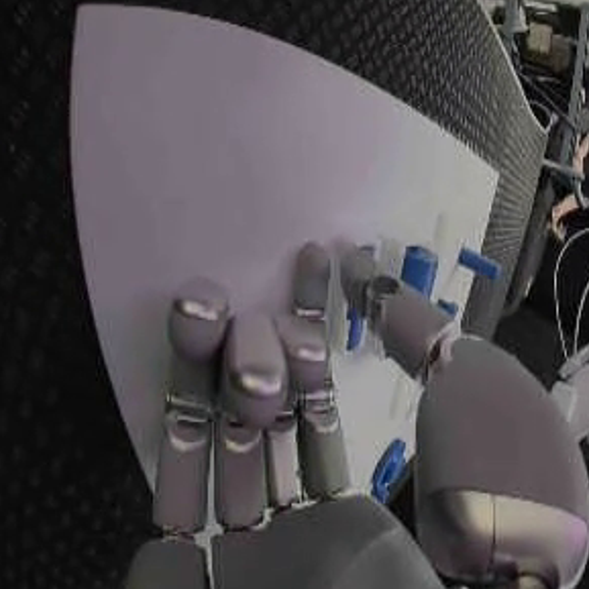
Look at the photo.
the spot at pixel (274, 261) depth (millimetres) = 124
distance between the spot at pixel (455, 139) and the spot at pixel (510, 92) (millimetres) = 175
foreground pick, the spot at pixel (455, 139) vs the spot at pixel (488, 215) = spot at pixel (455, 139)
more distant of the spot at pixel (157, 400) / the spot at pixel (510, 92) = spot at pixel (510, 92)
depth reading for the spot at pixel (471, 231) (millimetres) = 253
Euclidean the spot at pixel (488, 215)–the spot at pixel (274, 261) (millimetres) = 294
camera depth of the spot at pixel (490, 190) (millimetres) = 260
